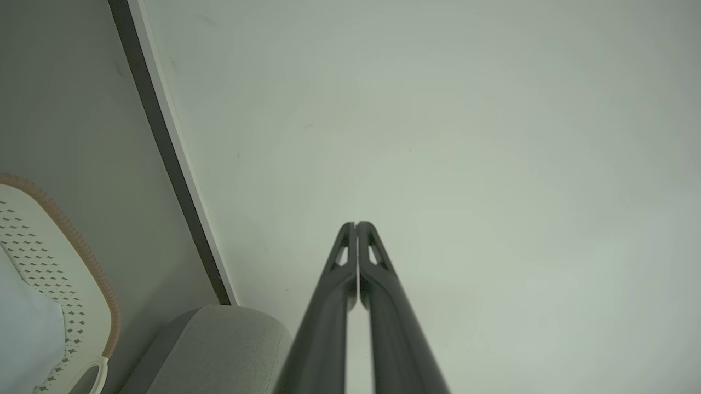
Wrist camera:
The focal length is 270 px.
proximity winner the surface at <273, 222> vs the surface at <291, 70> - The surface at <291, 70>.
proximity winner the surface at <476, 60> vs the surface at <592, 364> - The surface at <476, 60>.
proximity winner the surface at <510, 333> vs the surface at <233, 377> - The surface at <233, 377>.
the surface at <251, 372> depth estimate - 54.6 centimeters.
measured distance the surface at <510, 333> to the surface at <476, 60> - 96.8 centimeters.
